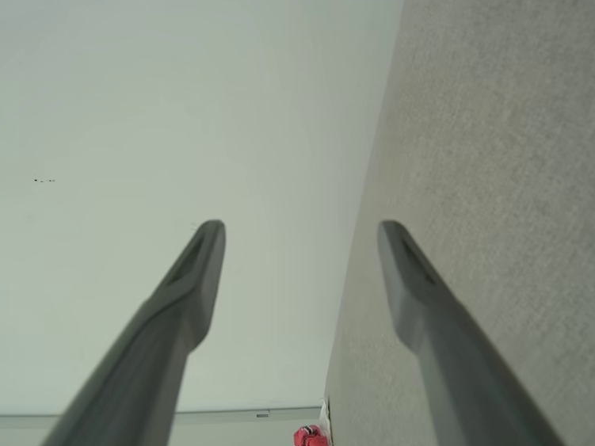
Estimate the real-world distance between pixel (504,276) and pixel (141,437).
(A) 9 centimeters
(B) 18 centimeters
(C) 4 centimeters
(D) 37 centimeters
(B)
What's the length of the vector from pixel (27,173) to pixel (14,147)?
(A) 2 centimeters
(B) 5 centimeters
(C) 20 centimeters
(D) 10 centimeters
(B)
Measure how far pixel (295,250) and pixel (391,394) are from each other.
(A) 95 centimeters
(B) 33 centimeters
(C) 67 centimeters
(D) 47 centimeters
(D)
Is the distance from the camera to pixel (14,147) greater than the distance to pixel (391,394)?
(A) Yes
(B) No
(A)
Distance from camera to pixel (166,80) minus distance to pixel (504,276): what is it?
(A) 9 centimeters
(B) 38 centimeters
(C) 18 centimeters
(B)
what is distance of pixel (27,173) to the camera
(A) 43 centimeters
(B) 65 centimeters
(C) 29 centimeters
(B)
